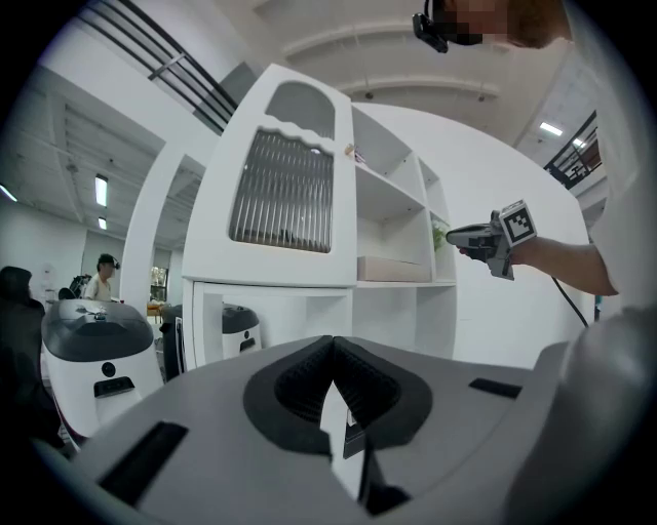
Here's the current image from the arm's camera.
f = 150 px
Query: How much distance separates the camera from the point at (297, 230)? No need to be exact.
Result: Maybe 26 cm.
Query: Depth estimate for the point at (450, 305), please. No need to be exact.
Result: 67 cm from the camera.
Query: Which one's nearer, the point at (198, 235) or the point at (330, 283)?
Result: The point at (198, 235) is nearer.
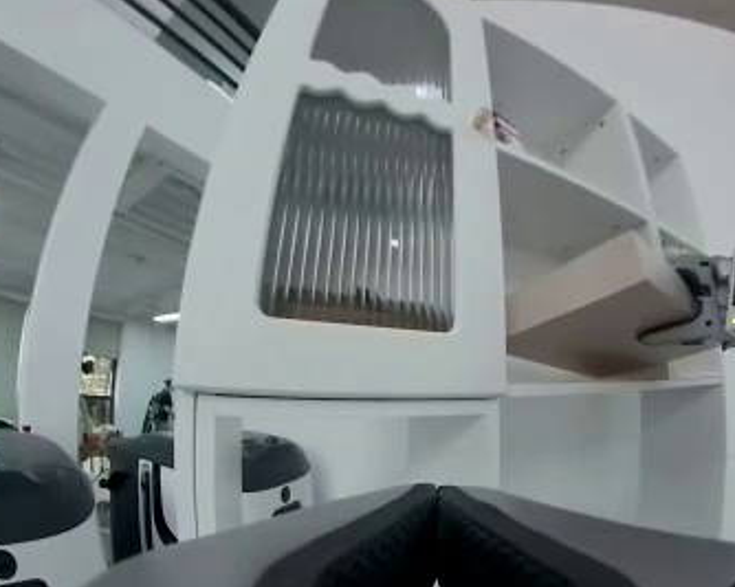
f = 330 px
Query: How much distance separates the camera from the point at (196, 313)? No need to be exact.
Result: Maybe 25 cm.
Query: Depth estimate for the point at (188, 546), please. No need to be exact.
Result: 7 cm from the camera.
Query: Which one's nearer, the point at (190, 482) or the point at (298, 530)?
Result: The point at (298, 530) is nearer.
